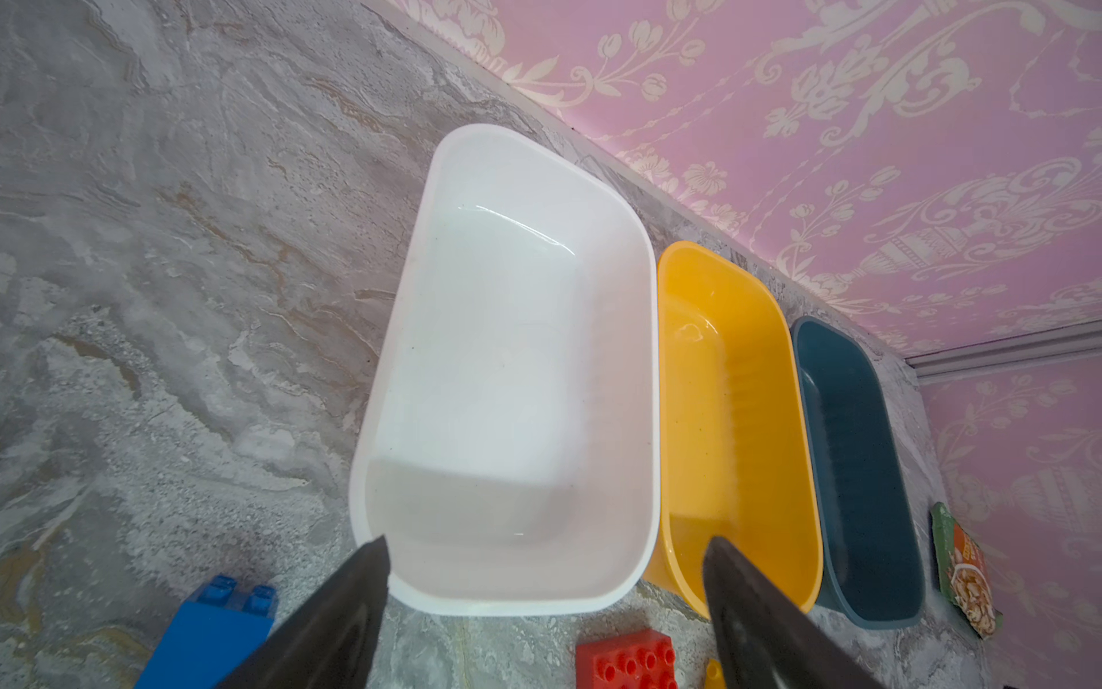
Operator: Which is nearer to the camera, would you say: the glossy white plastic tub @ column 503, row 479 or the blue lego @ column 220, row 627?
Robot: the blue lego
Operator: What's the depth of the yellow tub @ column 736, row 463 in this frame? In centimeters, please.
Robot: 35.1 cm
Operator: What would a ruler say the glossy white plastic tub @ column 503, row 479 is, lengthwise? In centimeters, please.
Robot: 24.4 cm
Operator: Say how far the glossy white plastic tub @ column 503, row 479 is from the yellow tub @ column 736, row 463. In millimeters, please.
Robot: 228 mm
